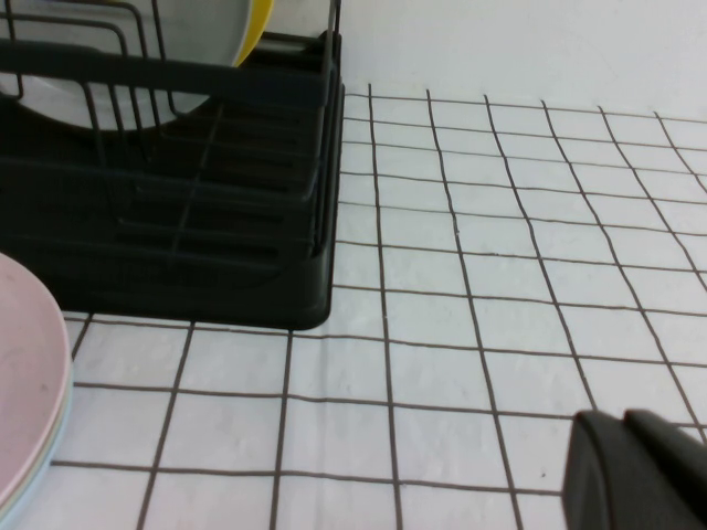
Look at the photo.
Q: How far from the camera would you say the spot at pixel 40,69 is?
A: Approximately 30.0 cm
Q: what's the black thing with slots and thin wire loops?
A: it's a dish rack.
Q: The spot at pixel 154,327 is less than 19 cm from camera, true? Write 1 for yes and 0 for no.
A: 0
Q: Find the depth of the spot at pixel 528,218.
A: Approximately 47.6 cm
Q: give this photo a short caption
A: a black dish rack and a pink plate on a white surface with a dark grid.
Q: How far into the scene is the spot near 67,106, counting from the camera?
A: Approximately 46.1 cm
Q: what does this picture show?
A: a black dish rack holding a pale plate and something yellow sits on a white surface with dark grid lines, with a pink plate at the left edge and part of a dark gripper at the lower right.
